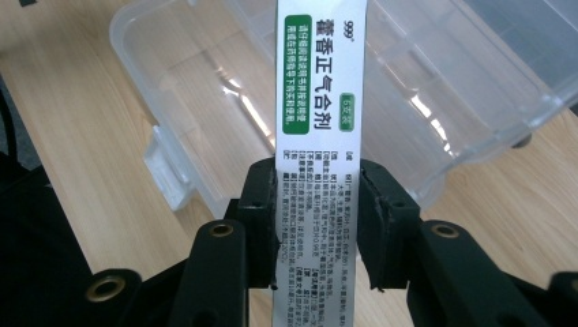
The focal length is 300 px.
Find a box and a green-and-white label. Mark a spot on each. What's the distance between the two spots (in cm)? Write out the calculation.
Box: at (472, 59), depth ≈ 40.1 cm
Green-and-white label: at (319, 25), depth ≈ 9.3 cm
Gap across the image ≈ 26.3 cm
Depth gap = 40.1 − 9.3 = 30.8 cm
Total distance = √(gap across the image² + depth gap²) = √(26.3² + 30.8²) = 40.5 cm
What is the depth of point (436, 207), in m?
0.345
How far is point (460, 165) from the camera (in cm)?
36.0
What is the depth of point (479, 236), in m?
0.337
